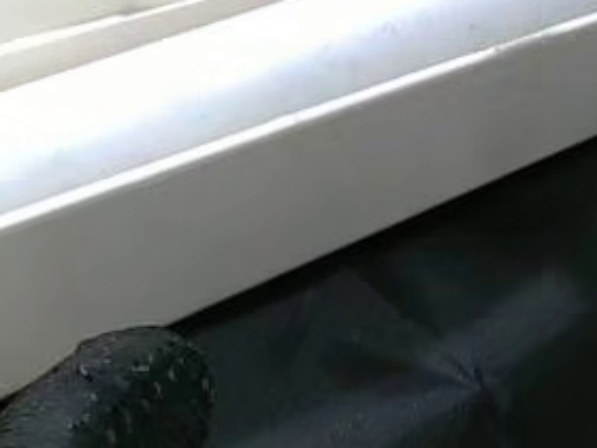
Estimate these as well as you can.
The surface at (316, 80) and the surface at (220, 3): which of them is farther from the lens? surface at (220, 3)
The surface at (197, 222) and the surface at (450, 184): which of them is farther from the lens? surface at (450, 184)
The surface at (3, 427) and the surface at (570, 402): which of them is farther from the lens? surface at (570, 402)
Would the surface at (359, 357) be more than 0.1 metres from the camera in this shot? Return a boolean. True
what is distance between the surface at (220, 3) and the surface at (570, 402)
(in metres) Just the number. 0.117
distance from the surface at (3, 427) to the surface at (359, 357)? (in metres) Just the number. 0.093
